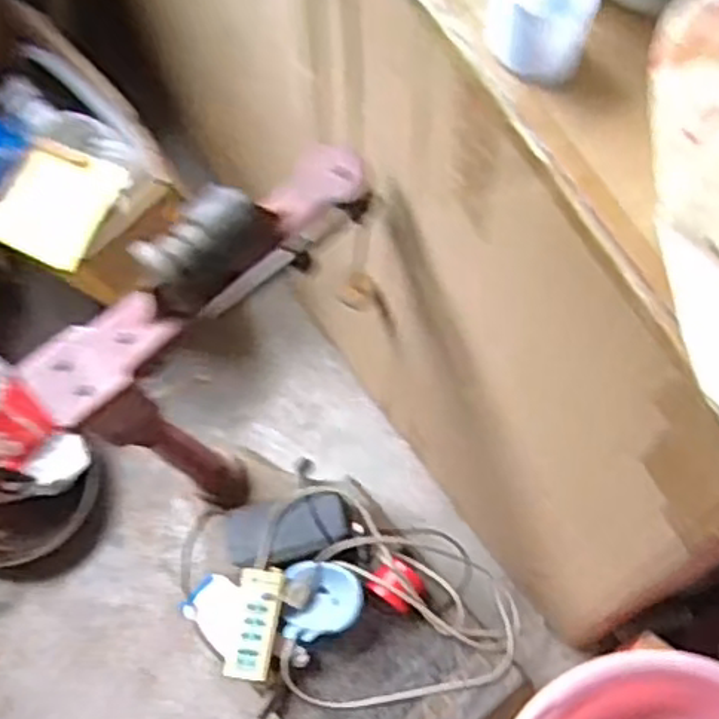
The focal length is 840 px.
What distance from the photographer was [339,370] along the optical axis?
4.598ft

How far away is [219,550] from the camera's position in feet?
4.212

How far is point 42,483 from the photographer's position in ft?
4.436

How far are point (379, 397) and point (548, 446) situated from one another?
19.01 inches

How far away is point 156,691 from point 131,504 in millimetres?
286

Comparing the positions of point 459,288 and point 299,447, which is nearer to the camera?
point 459,288

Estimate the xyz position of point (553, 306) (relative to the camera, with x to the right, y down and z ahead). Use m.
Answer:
(0.169, -0.044, 0.730)

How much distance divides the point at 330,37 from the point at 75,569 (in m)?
0.862

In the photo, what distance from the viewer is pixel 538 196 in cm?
67.2

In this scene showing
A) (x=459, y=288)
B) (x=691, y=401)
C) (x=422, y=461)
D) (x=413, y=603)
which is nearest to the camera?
(x=691, y=401)

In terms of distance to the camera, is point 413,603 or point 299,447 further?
point 299,447

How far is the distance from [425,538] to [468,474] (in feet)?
0.381

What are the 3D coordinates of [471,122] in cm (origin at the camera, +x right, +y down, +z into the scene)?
(9.6, -18.4, 72.3)

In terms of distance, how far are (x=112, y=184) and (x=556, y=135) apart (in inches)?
29.05

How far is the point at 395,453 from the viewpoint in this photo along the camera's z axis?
1.357 m

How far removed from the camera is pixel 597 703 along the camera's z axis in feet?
2.744

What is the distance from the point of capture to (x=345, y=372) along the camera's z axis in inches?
54.93

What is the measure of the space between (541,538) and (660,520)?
1.138ft

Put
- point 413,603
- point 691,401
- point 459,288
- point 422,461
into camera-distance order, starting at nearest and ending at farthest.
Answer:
point 691,401
point 459,288
point 413,603
point 422,461

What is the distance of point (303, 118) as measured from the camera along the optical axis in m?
1.071

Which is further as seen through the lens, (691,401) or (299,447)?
(299,447)

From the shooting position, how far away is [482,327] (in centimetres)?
90.9

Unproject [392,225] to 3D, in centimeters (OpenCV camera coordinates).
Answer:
(4.6, -14.5, 101.9)
